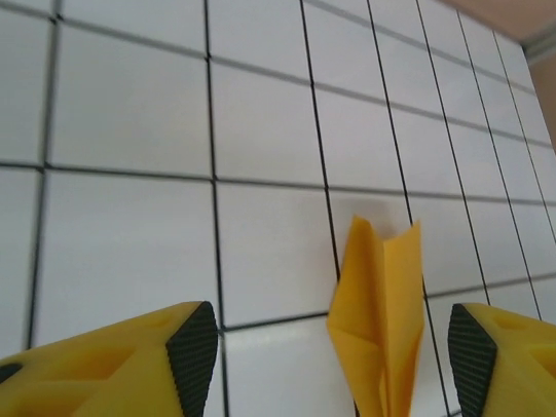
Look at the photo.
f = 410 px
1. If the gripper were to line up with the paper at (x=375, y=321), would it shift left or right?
Right.
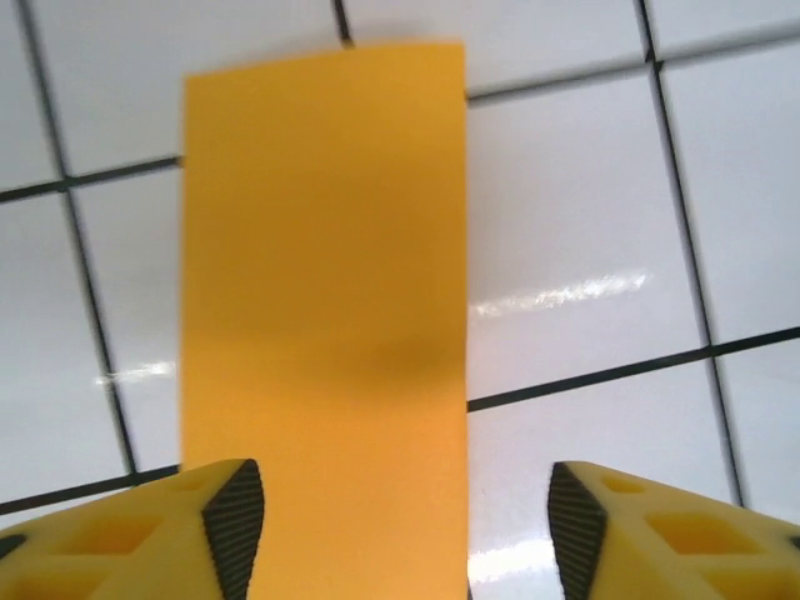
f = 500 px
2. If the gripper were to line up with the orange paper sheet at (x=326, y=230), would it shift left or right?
Left.
